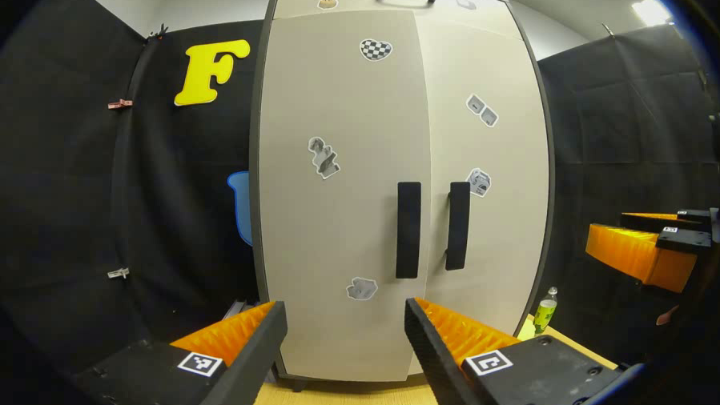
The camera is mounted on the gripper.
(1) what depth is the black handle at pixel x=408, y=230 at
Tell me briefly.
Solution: That's 13.9 inches.
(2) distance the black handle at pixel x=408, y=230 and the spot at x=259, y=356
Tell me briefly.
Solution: 11.3 inches
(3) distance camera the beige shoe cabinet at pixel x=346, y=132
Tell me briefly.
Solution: 14.2 inches or so.
